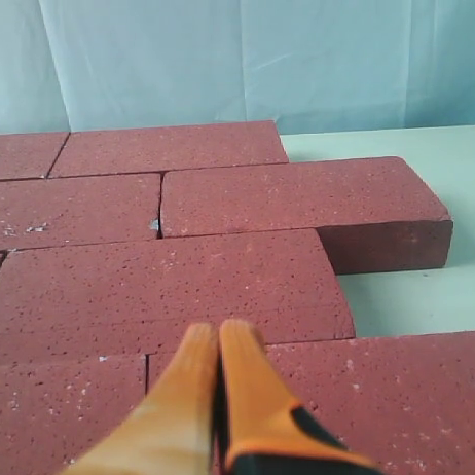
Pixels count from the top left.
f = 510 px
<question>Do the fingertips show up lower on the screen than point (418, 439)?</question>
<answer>No</answer>
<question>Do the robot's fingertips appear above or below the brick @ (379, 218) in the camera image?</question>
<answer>Below</answer>
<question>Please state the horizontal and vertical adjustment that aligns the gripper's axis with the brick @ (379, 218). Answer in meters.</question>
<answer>0.129 meters to the right; 0.066 meters down</answer>
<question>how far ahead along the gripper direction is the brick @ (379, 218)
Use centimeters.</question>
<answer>Approx. 28.1 centimeters</answer>
